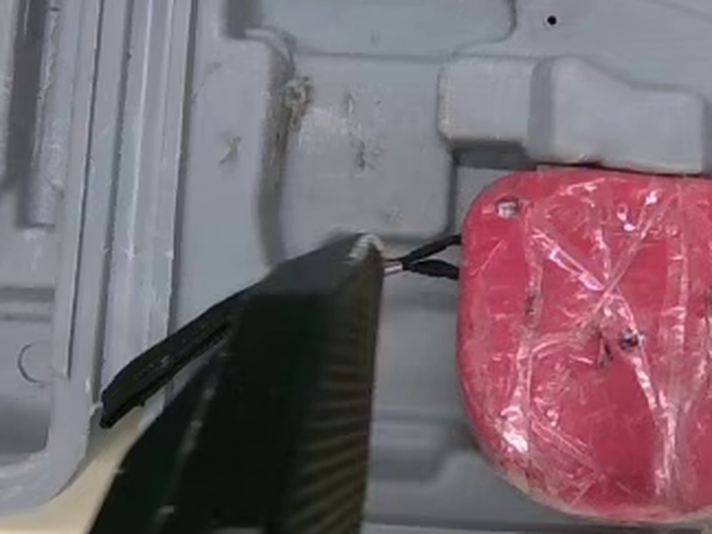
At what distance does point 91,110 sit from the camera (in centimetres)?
15.2

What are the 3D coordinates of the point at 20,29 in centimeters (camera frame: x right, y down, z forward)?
(-5.9, -4.2, 15.9)

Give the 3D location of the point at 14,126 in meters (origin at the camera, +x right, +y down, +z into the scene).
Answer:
(-0.060, -0.025, 0.160)

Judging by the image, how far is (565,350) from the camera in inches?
5.56

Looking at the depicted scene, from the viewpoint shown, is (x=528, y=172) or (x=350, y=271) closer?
(x=350, y=271)

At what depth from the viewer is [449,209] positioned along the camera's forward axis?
15.8 cm

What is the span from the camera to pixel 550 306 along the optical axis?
0.465 feet

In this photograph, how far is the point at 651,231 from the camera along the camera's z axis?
0.456 ft

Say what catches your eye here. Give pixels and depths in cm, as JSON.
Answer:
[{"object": "red tape measure", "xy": [609, 341], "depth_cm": 14.0}]

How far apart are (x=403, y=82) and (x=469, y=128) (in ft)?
0.06

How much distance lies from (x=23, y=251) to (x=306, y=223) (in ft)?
0.16

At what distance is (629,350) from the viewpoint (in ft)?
0.46

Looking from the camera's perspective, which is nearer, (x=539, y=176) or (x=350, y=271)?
(x=350, y=271)

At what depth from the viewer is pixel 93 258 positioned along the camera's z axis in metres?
0.15

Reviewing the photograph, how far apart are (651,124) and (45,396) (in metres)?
0.12

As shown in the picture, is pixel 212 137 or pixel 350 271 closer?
pixel 350 271

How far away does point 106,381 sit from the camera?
6.05 inches

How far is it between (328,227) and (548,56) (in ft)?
0.17
